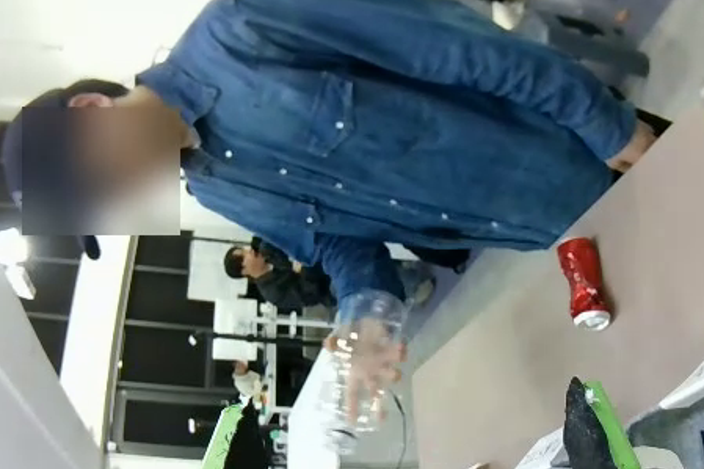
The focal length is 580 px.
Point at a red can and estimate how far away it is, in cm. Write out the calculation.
Location: (579, 253)
Edge pixels: (574, 239), (595, 329)
Span in pixels = sqrt((595 - 574)^2 + (329 - 239)^2) = 92 px
True span ≈ 13.0 cm
Depth = focal length * true span / span in pixels = 580 * 13.0 / 92 = 82.0 cm
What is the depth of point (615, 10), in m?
1.896
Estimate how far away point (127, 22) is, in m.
3.756
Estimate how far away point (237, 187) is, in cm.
89.0
